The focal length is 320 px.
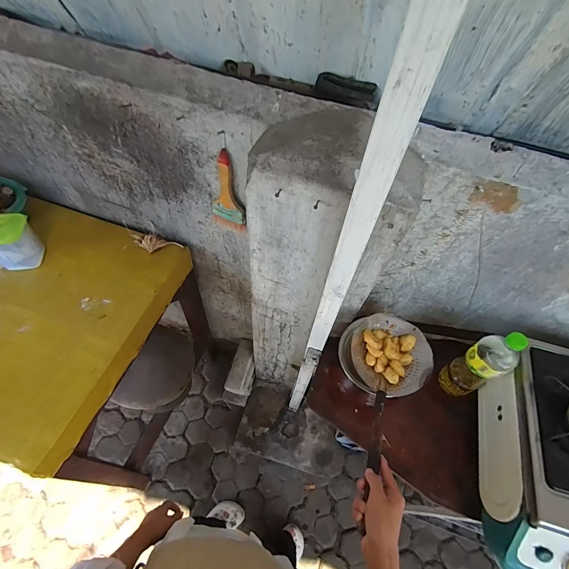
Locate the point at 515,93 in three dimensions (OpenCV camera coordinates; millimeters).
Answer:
(334, -274, 488)

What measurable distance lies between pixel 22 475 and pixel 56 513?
194 millimetres

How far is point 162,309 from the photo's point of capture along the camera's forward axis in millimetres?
831

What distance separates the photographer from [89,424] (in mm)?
662

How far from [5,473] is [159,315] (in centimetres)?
101.3

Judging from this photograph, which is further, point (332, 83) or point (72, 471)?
point (72, 471)

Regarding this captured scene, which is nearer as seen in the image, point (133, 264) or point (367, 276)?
point (367, 276)

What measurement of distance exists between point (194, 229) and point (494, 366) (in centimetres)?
76.0

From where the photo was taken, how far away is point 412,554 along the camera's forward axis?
3.582ft

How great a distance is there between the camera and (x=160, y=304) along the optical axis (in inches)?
31.99

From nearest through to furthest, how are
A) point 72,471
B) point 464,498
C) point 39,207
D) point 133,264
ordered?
point 464,498 → point 72,471 → point 133,264 → point 39,207

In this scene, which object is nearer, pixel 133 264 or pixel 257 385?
pixel 133 264

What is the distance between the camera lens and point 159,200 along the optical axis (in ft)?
2.648

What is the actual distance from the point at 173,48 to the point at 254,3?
0.225m

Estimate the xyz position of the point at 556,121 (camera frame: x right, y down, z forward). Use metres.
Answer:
(0.412, -0.243, 0.507)

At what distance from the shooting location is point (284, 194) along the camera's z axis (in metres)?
0.520

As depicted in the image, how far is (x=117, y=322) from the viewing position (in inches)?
28.96

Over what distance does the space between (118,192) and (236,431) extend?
98.7 centimetres

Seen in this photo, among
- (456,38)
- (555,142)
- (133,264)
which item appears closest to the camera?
(456,38)

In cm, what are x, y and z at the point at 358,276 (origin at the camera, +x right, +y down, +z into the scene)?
(14.4, -1.1, 62.0)

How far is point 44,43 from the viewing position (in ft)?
2.019

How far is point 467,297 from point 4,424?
0.998m

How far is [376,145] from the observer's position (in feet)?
1.100
